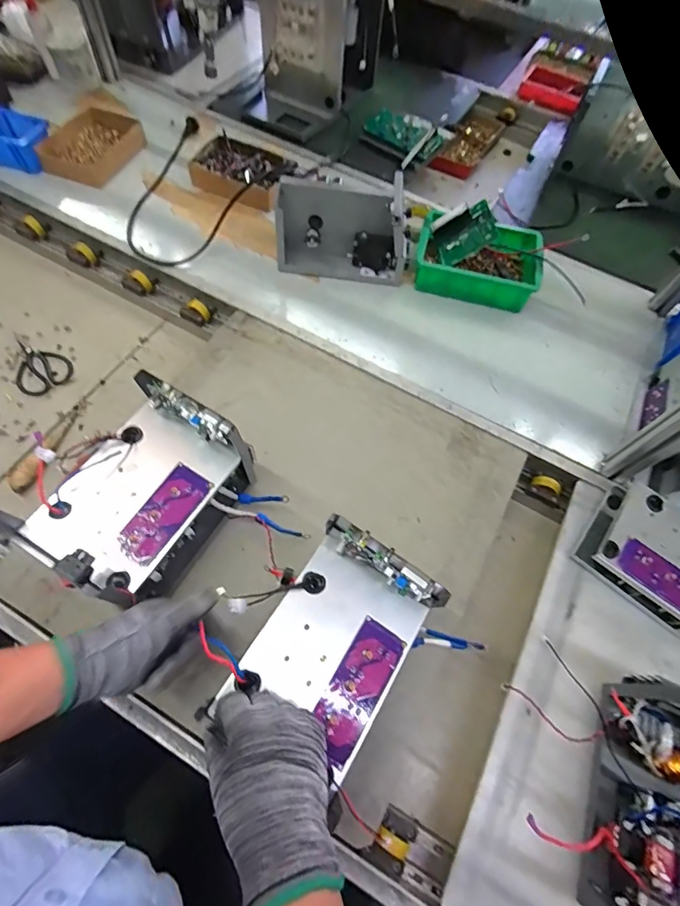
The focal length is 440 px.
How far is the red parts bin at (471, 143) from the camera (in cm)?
124.7
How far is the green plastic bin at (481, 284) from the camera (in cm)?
91.0
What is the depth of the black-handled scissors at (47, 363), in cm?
85.5
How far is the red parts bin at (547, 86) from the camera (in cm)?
128.9
